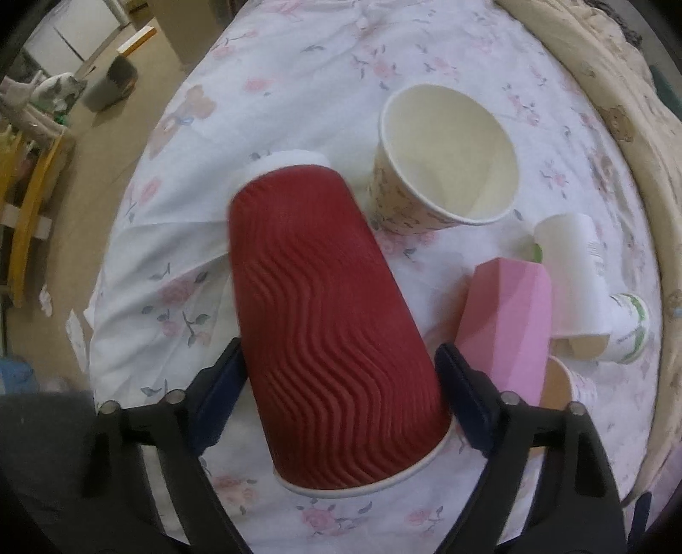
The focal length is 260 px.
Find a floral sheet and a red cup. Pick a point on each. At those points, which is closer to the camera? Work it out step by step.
Floral sheet: pixel (299, 73), depth ≈ 15.4 cm
Red cup: pixel (354, 412), depth ≈ 7.0 cm
Compare the depths: 7.0 < 15.4
Closer: red cup
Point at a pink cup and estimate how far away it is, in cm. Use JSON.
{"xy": [505, 327], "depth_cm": 11.1}
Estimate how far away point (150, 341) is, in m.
0.12
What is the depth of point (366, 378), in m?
0.07
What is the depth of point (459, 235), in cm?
16.1
